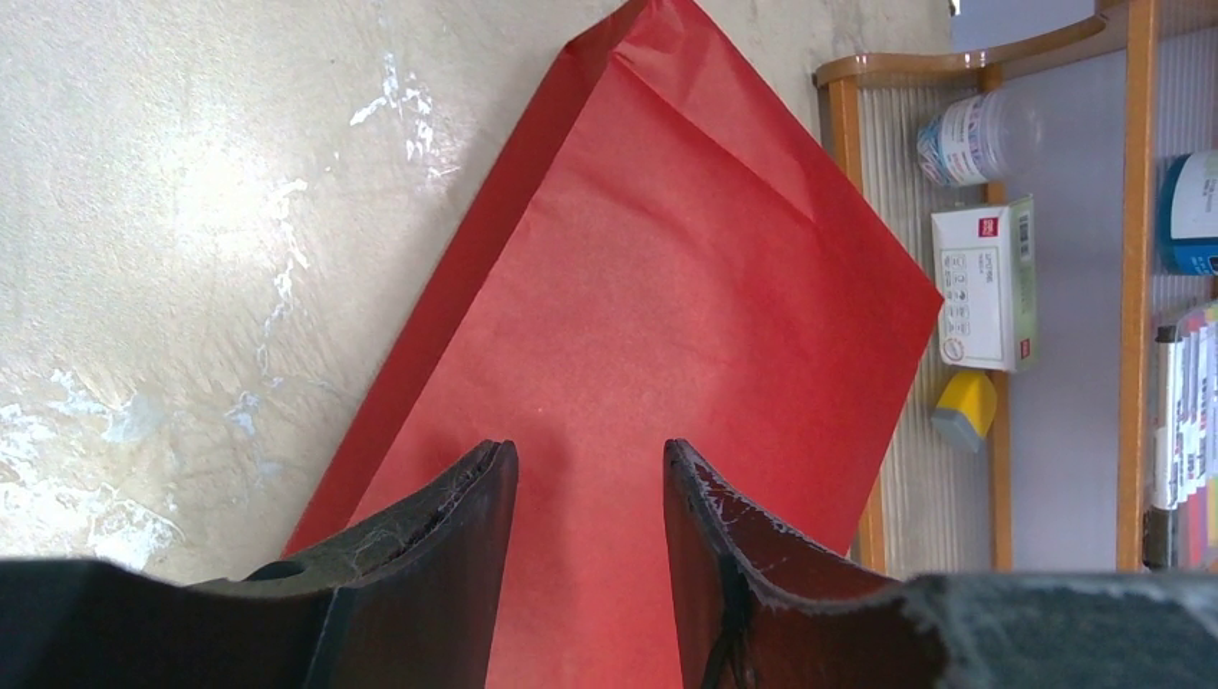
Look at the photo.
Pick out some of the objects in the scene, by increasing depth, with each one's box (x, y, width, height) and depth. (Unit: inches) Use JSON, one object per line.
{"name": "red cloth", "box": [289, 0, 652, 688], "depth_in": 9.4}
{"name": "clear plastic bottle", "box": [918, 89, 125, 98], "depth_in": 15.2}
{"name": "white box", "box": [932, 197, 106, 175], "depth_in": 16.2}
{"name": "wooden shelf", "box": [814, 0, 404, 576], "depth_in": 16.4}
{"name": "yellow eraser", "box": [932, 369, 65, 83], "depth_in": 17.8}

